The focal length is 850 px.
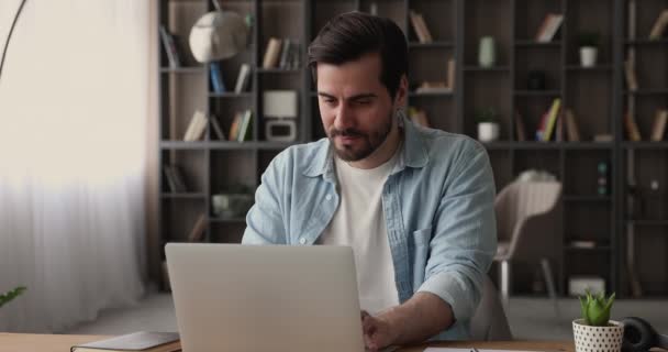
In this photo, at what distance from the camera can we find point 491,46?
19.4ft

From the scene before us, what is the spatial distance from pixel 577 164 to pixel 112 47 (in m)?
3.35

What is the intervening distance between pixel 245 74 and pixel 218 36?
1.05 m

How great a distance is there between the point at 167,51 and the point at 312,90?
1104mm

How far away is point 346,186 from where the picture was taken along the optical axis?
1.95 metres

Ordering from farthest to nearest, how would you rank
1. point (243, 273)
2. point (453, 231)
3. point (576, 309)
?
point (576, 309) → point (453, 231) → point (243, 273)

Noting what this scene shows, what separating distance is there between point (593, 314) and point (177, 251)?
0.66 metres

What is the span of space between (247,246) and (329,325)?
165 mm

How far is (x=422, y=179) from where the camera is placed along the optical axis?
1.86m

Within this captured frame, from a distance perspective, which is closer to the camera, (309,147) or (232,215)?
(309,147)

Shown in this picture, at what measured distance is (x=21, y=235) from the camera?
14.8ft

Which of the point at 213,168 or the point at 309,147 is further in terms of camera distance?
the point at 213,168

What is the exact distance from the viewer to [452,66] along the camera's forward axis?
599 cm

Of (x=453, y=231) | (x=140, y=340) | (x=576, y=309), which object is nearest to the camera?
(x=140, y=340)

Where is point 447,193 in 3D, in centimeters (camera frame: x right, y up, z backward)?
(25, -4, -184)

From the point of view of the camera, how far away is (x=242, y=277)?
125 centimetres

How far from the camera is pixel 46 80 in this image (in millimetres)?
4723

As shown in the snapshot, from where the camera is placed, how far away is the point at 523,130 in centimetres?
595

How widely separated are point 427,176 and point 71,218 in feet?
11.9

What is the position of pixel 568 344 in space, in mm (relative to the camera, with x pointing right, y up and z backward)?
(405, -292, -1466)

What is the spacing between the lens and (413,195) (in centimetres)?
185

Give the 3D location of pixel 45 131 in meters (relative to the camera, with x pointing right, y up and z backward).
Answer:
(-1.61, 0.25, -4.73)

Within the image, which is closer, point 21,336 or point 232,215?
point 21,336
